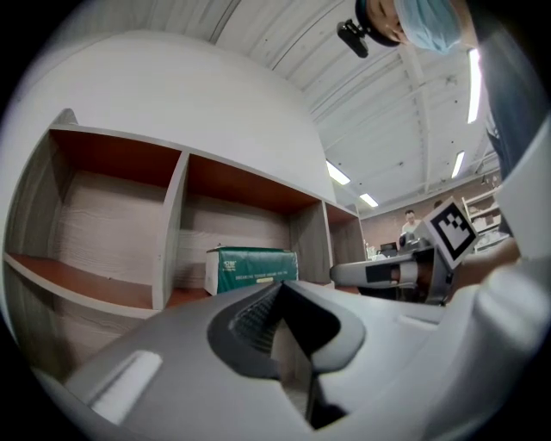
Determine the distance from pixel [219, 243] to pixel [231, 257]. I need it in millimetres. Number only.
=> 118
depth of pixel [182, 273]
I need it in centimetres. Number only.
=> 21.0
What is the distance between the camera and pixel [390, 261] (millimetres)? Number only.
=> 113
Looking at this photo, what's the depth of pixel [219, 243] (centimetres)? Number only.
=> 27.4
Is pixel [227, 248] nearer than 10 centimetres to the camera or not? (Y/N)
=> N.
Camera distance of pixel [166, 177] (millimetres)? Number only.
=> 194
